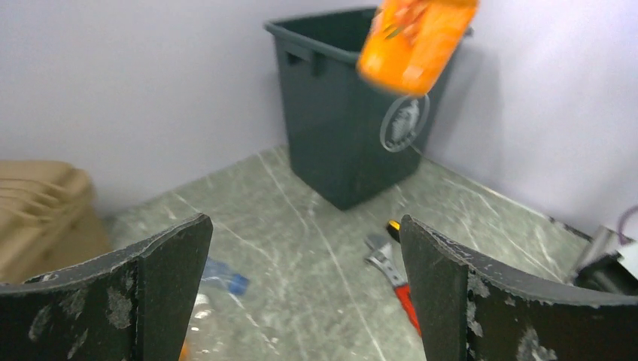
the dark green bin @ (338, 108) range from camera (centimeters) ... 54.9
fingertips to the orange bottle @ (419, 26) along approach axis (centimeters) ... 15.1
sideways move to the orange bottle @ (419, 26) (centimeters; use signs: + is right) ... 7.7
the dark green bin left-right offset from the fingertips (centimeters; count right as positive) ... 3.6
